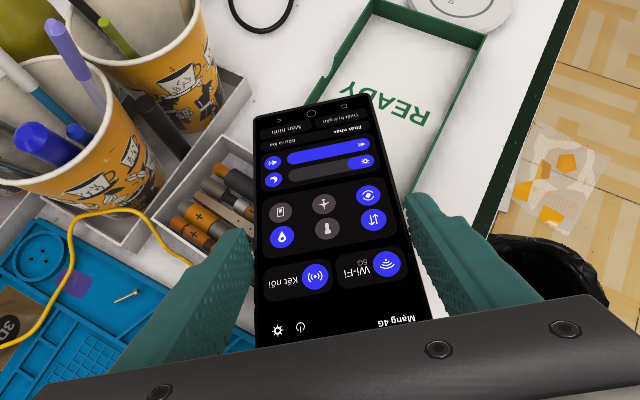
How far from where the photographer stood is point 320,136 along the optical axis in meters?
0.23

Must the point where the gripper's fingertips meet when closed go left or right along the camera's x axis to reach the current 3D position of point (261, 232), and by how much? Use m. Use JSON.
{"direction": "left", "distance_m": 0.034}

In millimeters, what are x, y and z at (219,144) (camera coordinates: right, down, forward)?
(-78, -43, 292)

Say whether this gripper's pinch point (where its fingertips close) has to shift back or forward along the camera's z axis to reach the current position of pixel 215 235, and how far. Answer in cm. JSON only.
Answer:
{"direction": "forward", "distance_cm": 8.5}

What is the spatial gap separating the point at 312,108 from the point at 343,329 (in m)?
0.14

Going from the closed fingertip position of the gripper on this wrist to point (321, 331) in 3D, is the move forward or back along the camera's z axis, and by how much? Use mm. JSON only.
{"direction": "back", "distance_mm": 22}

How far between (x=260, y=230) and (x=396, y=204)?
71 millimetres

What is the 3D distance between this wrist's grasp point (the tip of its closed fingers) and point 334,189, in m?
0.03

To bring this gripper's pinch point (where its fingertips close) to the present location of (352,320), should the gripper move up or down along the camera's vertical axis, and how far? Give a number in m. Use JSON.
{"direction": "down", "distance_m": 0.035}

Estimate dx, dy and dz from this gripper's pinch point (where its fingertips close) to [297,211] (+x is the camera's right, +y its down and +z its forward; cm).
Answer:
(-1.6, -1.0, 1.4)

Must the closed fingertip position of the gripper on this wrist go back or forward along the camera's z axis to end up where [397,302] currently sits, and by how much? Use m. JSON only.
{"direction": "back", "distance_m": 0.022}

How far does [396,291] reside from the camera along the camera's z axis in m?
0.17

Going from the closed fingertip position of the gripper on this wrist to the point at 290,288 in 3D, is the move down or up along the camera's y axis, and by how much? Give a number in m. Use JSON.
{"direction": "down", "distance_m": 0.025}

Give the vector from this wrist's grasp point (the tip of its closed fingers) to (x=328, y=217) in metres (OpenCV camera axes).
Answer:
(0.001, -0.008, 0.008)

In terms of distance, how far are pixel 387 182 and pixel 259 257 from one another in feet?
0.25

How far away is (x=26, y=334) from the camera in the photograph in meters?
0.26

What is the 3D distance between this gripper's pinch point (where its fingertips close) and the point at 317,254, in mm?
11

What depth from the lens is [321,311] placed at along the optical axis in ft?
0.55

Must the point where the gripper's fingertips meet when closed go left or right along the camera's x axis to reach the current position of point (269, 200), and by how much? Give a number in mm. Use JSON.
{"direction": "left", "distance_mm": 31}

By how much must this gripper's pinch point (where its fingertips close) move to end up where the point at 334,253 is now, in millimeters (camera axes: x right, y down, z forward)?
(3, 9, -3)
